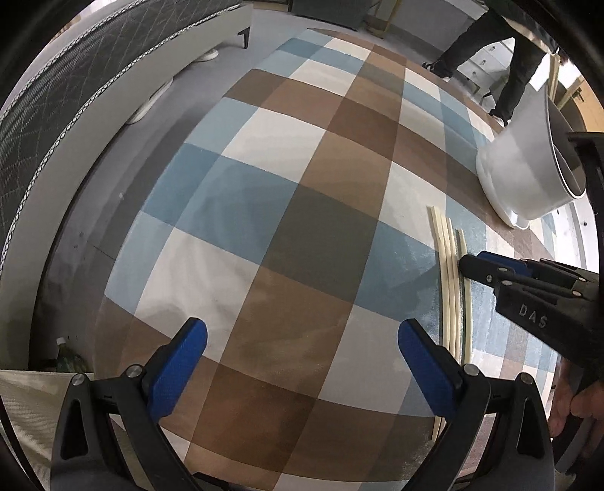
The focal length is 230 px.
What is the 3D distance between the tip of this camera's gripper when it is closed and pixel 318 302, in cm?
1.6

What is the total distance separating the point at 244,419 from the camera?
11.4 centimetres

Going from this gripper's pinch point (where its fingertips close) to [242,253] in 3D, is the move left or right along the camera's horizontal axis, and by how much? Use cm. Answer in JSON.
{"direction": "left", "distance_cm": 3.5}

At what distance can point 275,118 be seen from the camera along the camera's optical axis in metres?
0.172

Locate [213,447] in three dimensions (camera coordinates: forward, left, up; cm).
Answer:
(10.4, 5.6, -12.1)

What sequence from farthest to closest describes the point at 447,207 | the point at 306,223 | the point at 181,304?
the point at 447,207, the point at 306,223, the point at 181,304

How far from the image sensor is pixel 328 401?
0.408ft

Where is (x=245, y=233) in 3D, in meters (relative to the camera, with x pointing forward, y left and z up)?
(0.143, 0.035, 0.015)

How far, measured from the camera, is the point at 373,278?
15.0cm

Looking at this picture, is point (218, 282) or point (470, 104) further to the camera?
point (470, 104)

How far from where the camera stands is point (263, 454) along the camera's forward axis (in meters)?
0.108

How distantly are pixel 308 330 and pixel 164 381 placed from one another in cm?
8.9

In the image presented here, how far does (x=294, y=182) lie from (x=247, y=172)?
34mm

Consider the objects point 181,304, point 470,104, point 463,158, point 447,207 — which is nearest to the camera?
point 181,304

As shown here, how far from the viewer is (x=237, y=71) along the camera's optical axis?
649mm

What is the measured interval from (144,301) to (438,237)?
222 mm

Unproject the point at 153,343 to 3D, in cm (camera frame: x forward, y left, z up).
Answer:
(11.5, 9.1, -5.3)

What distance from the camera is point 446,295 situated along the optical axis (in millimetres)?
154

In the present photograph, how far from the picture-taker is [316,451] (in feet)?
0.372

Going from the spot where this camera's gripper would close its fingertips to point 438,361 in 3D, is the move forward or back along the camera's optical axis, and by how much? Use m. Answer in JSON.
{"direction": "back", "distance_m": 0.059}

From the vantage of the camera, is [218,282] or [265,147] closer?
[218,282]

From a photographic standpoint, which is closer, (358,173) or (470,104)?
(358,173)

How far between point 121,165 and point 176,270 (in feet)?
2.067

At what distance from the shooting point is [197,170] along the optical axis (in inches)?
5.83

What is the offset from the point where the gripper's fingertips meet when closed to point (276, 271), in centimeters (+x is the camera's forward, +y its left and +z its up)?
(1.0, 1.4, 2.6)

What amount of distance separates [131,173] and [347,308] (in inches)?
25.89

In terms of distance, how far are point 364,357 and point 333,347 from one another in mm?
22
